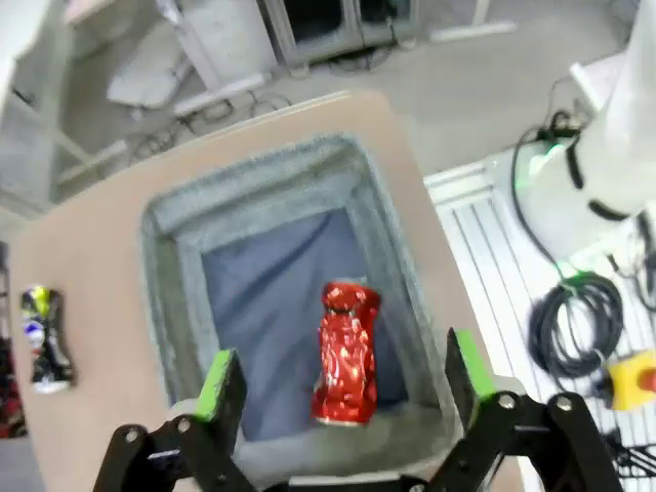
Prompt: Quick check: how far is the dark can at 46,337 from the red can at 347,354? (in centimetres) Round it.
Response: They're about 35 centimetres apart.

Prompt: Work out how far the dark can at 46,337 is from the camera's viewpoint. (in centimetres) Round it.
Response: It's 34 centimetres away.

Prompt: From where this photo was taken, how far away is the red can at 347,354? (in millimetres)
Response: I'd estimate 301 millimetres.

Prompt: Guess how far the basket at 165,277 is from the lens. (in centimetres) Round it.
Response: Looks like 34 centimetres.

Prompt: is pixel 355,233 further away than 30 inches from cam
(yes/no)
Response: no

